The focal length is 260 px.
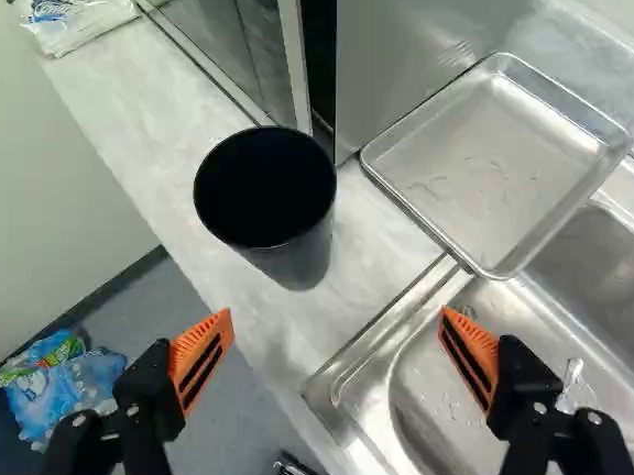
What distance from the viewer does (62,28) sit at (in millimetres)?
456

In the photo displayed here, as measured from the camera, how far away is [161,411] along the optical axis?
0.362 ft

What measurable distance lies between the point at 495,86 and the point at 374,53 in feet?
1.008

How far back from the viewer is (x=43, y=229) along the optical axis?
85.6 cm

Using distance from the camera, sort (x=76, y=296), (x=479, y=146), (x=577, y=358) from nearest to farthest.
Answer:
(x=479, y=146), (x=577, y=358), (x=76, y=296)

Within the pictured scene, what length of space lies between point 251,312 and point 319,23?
0.883 ft

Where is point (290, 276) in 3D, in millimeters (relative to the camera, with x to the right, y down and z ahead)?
(-23, 34, 224)

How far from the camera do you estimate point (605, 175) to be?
0.315 metres

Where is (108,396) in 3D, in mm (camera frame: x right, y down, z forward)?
(-772, 591, 970)

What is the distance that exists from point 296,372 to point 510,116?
18.53 inches

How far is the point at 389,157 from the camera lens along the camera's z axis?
36.8cm

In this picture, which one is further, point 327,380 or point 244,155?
point 327,380

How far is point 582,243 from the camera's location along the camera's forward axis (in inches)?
14.50

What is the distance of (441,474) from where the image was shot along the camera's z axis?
0.366 metres

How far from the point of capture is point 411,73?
11.51 inches

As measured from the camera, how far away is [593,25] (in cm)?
32.7

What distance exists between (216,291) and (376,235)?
8.08 inches

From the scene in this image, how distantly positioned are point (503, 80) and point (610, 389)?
1.872 feet

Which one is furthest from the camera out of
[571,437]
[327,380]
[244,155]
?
[327,380]

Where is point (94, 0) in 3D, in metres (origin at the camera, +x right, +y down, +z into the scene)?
(-0.382, -0.406, 0.476)

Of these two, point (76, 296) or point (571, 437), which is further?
point (76, 296)

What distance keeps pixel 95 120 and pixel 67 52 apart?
18.2cm

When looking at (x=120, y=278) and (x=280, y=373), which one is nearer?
(x=280, y=373)
